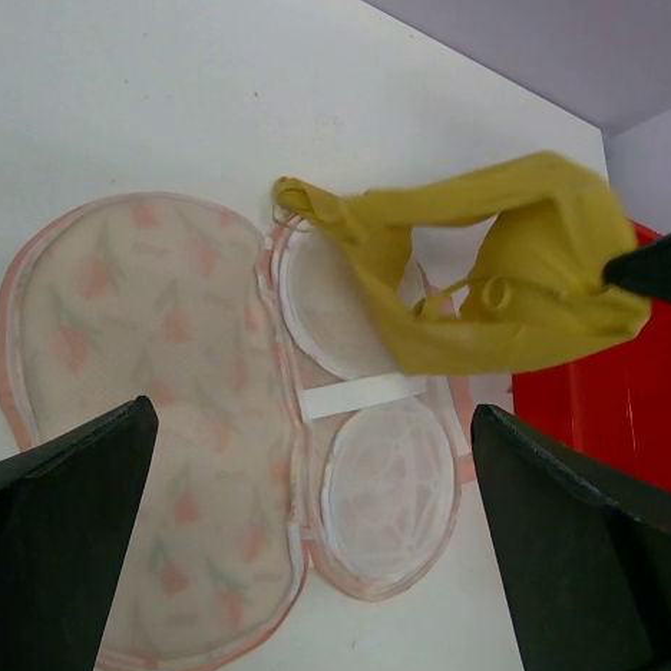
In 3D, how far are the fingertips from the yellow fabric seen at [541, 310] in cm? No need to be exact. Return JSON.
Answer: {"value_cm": 22}
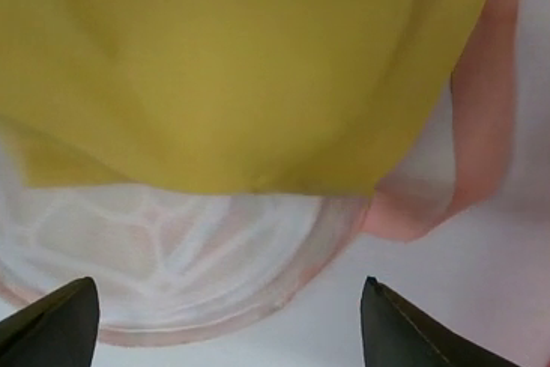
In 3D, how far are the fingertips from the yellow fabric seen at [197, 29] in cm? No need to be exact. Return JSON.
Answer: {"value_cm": 8}
